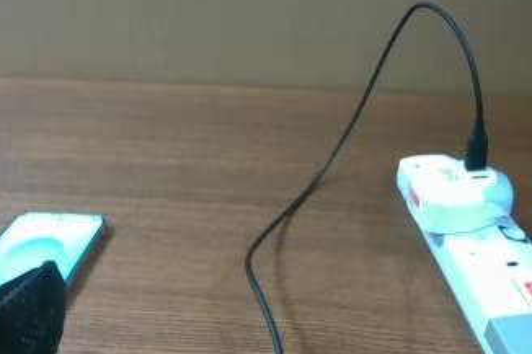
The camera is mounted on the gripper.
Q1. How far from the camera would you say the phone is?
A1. 37.3 cm

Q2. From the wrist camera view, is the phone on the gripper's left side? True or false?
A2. True

